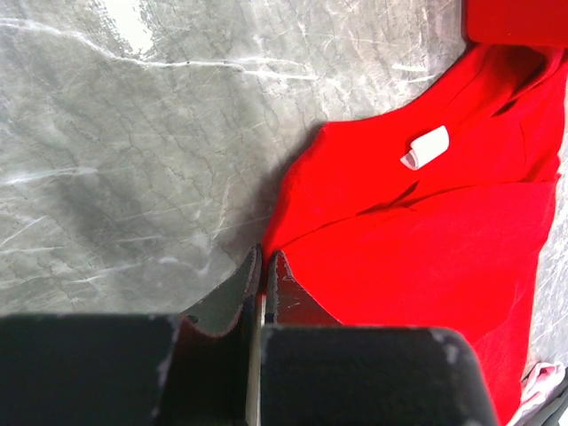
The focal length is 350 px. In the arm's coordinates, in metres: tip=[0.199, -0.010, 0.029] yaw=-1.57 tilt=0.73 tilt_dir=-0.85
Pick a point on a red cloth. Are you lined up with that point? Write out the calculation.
Red cloth: at (432, 246)
Where the gripper would land if lowered straight down: (243, 234)
Offset right in the image ≈ 0.139 m
Offset up in the image ≈ -0.042 m
Image right, in the arm's axes = (cos(yaw), sin(yaw)) = (cos(-1.57), sin(-1.57)) = (0.001, -1.000)
Image up, in the arm's axes = (-sin(yaw), cos(yaw)) = (1.000, 0.001)
Move = offset right * image right + offset up * image up = 0.139 * (0.001, -1.000) + (-0.042) * (1.000, 0.001) = (-0.042, -0.139) m
Target = tip + move = (0.199, -0.010) + (-0.042, -0.139) = (0.157, -0.149) m
Length of the move = sqrt((-0.042)^2 + (-0.139)^2) = 0.145 m
Lined up (within 0.02 m)? 0.145 >= 0.02, so no
